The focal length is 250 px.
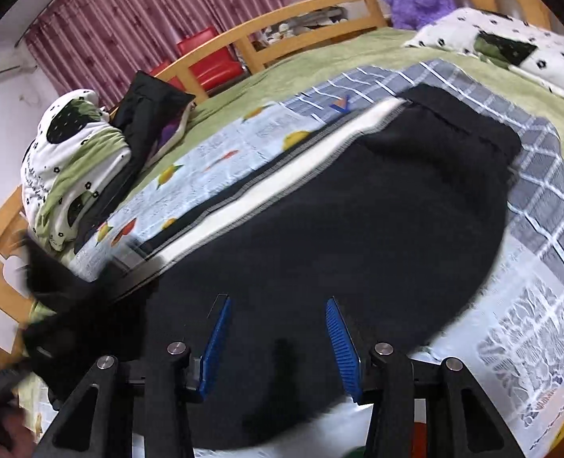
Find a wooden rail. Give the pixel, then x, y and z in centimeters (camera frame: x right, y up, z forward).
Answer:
[294,26], at (9.9, 152.2, 138.9)

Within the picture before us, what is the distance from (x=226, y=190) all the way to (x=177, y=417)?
0.933 feet

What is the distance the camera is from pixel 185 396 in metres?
0.06

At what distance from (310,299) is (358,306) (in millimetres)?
37

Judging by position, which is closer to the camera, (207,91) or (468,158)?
(468,158)

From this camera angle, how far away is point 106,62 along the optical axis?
1471 millimetres

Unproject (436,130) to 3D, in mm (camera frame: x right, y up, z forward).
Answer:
(141, 91, 180)

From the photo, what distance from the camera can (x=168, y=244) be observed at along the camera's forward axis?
11.66 inches

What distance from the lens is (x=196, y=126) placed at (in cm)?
75.1

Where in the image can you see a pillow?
(514, 50)

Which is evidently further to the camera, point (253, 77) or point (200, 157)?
point (253, 77)

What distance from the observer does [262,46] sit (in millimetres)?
1465

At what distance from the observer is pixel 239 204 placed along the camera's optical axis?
0.28 metres

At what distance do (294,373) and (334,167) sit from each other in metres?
0.19

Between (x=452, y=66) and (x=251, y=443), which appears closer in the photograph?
(x=251, y=443)

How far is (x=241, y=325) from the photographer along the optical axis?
0.608 feet

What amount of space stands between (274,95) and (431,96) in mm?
494

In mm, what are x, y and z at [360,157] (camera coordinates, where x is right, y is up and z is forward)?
(78, 70, 228)

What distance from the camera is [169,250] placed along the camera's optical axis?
288 millimetres
